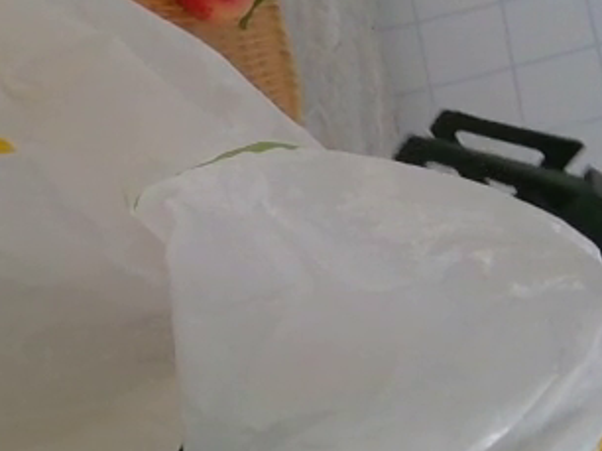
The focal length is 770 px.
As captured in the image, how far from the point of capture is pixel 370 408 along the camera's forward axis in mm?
99

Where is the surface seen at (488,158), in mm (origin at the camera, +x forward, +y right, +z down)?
(342, 81, -30)

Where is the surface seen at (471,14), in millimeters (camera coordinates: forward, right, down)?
(830, 182, -227)

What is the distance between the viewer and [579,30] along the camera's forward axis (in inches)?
30.89

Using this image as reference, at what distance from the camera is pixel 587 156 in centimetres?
78.5

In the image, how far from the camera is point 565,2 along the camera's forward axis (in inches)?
31.07

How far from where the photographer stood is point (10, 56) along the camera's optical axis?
0.907 ft

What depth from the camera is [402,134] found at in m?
0.872

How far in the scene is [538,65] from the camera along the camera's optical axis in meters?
0.803

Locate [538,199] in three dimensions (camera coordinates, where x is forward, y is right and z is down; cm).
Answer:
(32.8, 9.8, -1.1)

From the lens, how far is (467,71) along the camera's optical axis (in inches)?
32.79

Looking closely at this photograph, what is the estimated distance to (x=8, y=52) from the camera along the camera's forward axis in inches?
10.87

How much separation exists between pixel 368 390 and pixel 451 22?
31.17 inches

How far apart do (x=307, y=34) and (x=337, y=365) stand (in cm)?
55.1
